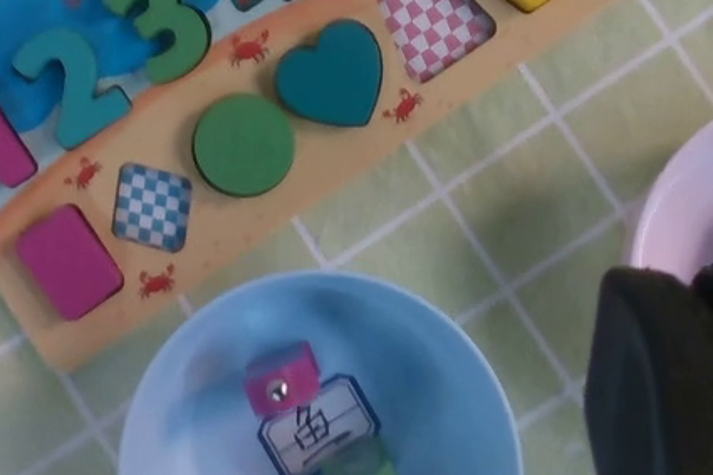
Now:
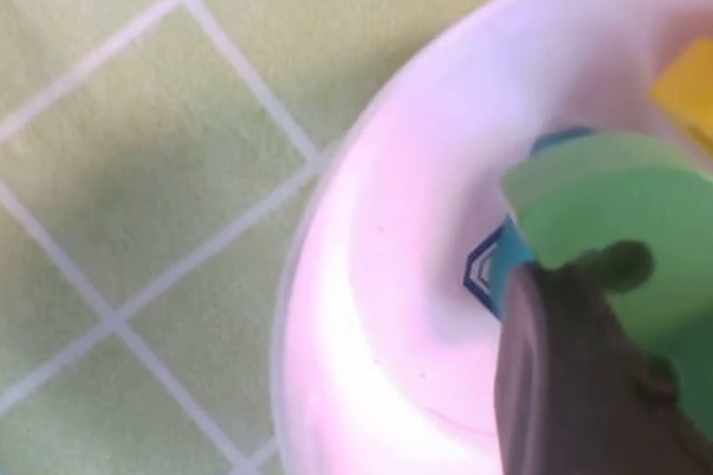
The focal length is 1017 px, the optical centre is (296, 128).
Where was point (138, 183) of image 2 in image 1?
[525, 214]
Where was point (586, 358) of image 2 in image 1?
on the gripper
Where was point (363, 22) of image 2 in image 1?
[648, 138]
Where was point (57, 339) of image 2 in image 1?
[475, 297]
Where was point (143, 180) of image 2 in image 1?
[528, 212]
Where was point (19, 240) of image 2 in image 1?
[460, 239]
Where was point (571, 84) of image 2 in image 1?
out of view
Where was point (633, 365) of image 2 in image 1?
on the gripper
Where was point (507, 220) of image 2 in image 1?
out of view
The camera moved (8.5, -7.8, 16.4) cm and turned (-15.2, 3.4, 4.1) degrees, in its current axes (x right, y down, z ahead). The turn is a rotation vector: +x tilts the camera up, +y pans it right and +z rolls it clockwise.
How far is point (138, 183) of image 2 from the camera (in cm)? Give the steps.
In image 1: (525, 214)
Lens distortion: small
Corrected for the turn = (525, 214) rotated by (15.2, -3.4, -4.1) degrees = (461, -72)
Parallax in x = 461 - 138 = 323 px
Pixels from centre = 461 - 296 = 165 px
Depth = (focal length * move right - pixels from centre * move ahead) / parallax = (1017 * 8.5 - 165 * 16.4) / 323 = (8644.5 - 2706) / 323 = 5938.5 / 323 = 18.4 cm
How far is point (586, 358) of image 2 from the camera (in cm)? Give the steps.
In image 1: it moves with the camera, so can't triangulate
Depth by eye ≈ 8.9 cm
